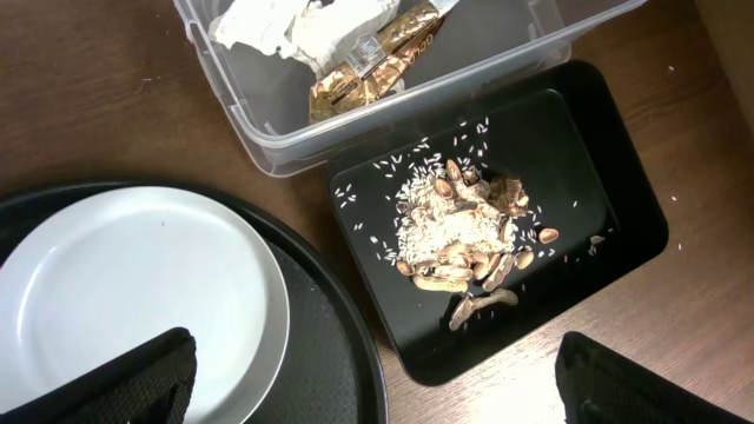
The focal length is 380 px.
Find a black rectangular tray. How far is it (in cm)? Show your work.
Pixel: (556, 141)
Opposite edges: (365, 278), (637, 156)
Apparent size = sqrt((637 - 365)^2 + (278 - 156)^2) = 298 px
Real size: about 26.5 cm
Depth = focal length * real size / apparent size = 380 * 26.5 / 298 = 33.8 cm
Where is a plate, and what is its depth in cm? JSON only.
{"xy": [145, 263], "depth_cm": 27.3}
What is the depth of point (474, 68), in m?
0.241
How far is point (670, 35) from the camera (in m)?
0.416
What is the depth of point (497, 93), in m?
0.333
